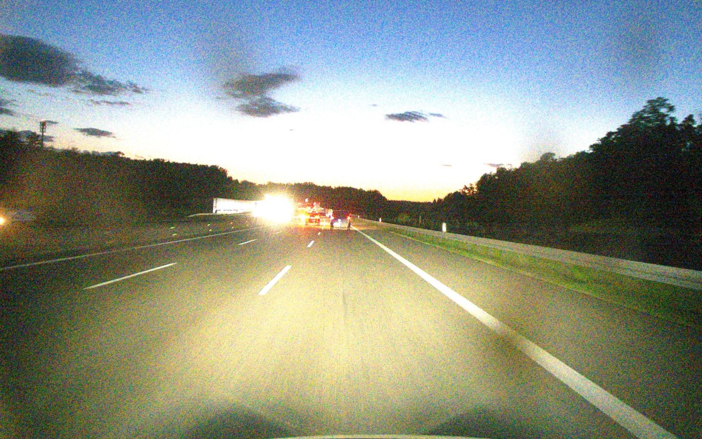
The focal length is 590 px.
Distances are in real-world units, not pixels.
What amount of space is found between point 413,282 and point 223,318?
6.31 m

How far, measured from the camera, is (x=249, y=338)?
7359 millimetres

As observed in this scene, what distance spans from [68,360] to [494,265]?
1553cm

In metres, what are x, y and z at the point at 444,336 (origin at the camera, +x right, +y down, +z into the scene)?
(1.17, 1.53, 7.87)

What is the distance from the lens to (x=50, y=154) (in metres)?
74.6

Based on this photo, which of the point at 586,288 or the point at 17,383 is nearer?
the point at 17,383

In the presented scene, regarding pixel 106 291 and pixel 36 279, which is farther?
pixel 36 279

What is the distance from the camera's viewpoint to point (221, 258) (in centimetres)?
2057

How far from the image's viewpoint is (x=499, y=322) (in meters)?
8.90

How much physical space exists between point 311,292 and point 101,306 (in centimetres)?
397

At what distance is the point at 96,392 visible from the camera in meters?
5.09

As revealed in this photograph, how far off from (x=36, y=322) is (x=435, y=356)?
18.1ft

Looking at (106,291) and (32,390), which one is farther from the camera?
(106,291)

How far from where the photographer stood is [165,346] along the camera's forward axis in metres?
6.84

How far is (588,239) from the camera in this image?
103ft

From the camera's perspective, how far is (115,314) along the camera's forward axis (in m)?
8.91

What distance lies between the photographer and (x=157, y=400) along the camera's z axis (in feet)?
16.3

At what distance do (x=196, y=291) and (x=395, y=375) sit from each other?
274 inches

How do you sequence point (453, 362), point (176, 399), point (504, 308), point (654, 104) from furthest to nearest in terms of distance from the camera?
point (654, 104)
point (504, 308)
point (453, 362)
point (176, 399)

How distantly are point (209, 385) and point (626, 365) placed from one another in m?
4.38

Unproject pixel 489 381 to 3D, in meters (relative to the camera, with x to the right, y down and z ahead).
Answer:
(1.27, 1.51, 5.68)

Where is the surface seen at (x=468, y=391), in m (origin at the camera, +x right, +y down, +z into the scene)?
(1.01, 1.51, 5.33)

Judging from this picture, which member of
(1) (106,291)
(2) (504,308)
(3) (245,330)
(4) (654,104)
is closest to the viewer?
(3) (245,330)
